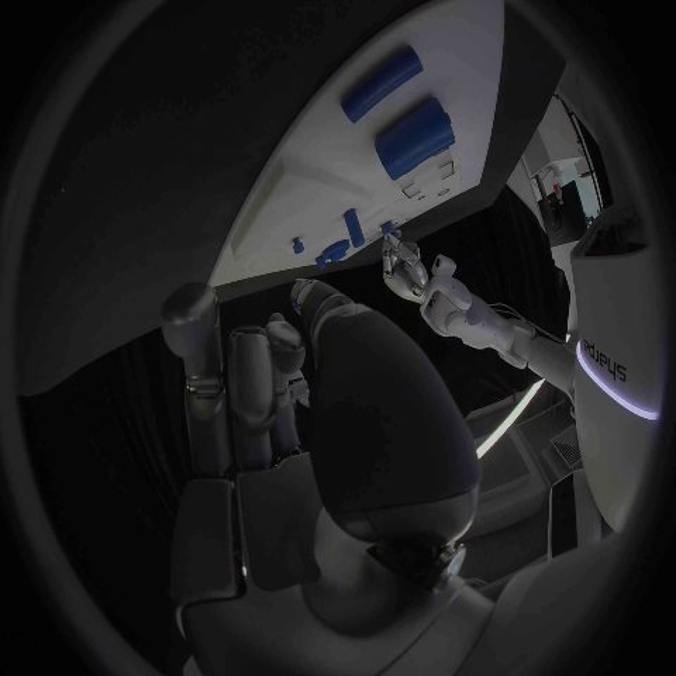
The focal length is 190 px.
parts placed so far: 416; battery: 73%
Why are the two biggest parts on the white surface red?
They aren't red; the two biggest parts there are blue.

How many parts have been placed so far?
416 parts have been placed so far.

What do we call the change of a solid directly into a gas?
It is called sublimation.

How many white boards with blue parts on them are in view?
Just one

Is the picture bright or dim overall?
Dim, with dark edges

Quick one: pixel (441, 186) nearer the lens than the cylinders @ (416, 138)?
no

